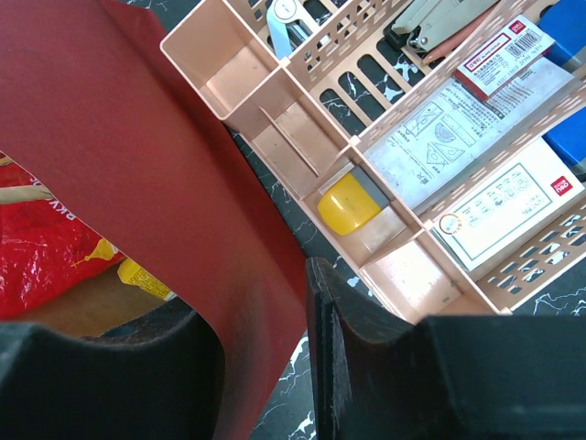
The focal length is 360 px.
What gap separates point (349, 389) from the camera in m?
0.072

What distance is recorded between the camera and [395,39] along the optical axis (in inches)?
12.80

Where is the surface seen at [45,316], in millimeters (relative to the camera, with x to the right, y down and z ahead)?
(-161, 60, 230)

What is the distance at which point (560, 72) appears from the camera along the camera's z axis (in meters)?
0.299

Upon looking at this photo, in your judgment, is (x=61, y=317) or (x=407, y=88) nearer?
(x=61, y=317)

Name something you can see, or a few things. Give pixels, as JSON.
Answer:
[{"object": "red wall", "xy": [136, 165]}]

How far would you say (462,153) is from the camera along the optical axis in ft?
1.024

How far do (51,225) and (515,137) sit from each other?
35.7 cm

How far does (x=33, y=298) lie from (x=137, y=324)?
0.618ft

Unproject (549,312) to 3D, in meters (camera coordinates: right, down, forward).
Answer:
(0.231, 0.080, 0.321)

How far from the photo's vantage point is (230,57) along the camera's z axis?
1.180 feet

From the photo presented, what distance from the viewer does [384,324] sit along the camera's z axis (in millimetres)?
78

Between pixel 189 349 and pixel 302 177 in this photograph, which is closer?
pixel 189 349

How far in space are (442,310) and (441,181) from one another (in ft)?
0.386

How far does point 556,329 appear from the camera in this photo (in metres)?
0.034

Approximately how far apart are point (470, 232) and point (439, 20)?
17.9 centimetres

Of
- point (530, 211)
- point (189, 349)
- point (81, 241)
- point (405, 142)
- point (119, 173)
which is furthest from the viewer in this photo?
point (405, 142)

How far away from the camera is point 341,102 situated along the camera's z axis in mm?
347
